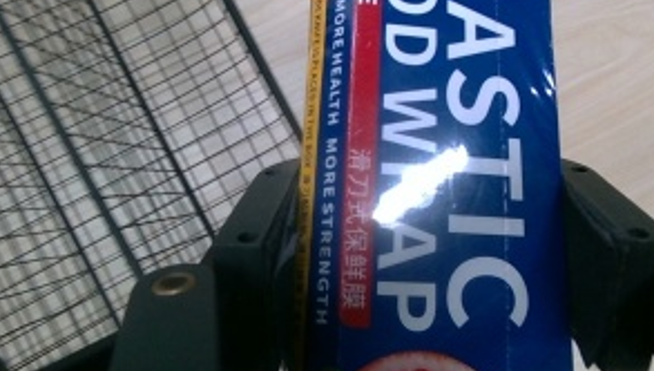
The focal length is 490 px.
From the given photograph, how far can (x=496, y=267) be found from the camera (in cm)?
8.2

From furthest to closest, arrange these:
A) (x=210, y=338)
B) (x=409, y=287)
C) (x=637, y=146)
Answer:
(x=637, y=146) > (x=409, y=287) > (x=210, y=338)

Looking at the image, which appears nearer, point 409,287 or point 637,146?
point 409,287

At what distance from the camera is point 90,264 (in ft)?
1.03

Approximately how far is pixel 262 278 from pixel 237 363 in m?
0.02

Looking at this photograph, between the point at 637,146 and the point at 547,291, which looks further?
the point at 637,146

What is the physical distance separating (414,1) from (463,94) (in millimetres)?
21

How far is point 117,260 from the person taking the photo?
31.5 centimetres

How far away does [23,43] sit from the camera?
12.43 inches

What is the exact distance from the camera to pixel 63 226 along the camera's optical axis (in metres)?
0.32

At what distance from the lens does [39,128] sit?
315 millimetres

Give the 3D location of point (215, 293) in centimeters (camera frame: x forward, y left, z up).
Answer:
(6.9, 1.5, -1.5)

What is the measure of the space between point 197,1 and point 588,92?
0.885 feet

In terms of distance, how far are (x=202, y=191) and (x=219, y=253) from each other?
0.826ft

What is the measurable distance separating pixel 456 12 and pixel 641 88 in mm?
299

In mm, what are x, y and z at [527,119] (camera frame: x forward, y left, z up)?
(89, -38, 13)

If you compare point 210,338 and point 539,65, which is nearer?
point 210,338

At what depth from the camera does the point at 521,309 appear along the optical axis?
0.265ft

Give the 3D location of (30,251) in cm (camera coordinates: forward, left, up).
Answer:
(31.5, 18.0, -4.0)

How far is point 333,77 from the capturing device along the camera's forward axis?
89 millimetres

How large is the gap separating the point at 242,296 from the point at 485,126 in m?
0.05

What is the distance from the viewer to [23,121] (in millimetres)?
315

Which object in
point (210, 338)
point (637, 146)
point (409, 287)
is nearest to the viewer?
point (210, 338)
